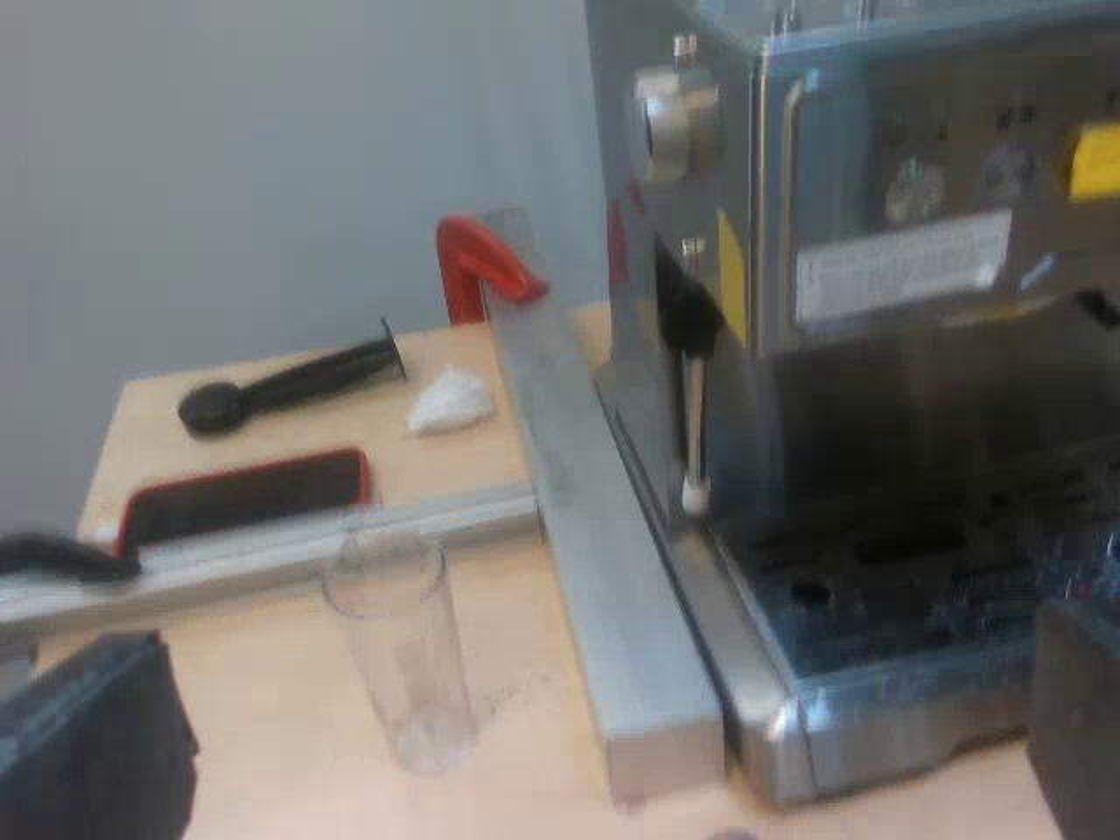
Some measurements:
A gripper closing on the white crumpled scrap needs an opening of about 5 centimetres.
A string stretched from the white crumpled scrap @ (450, 401) to the metal bar @ (588, 525) would measure 21 centimetres.
Comparing the metal bar and the white crumpled scrap, the smaller distance from the camera belongs to the metal bar.
The camera is separated from the wooden table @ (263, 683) by 56 centimetres.
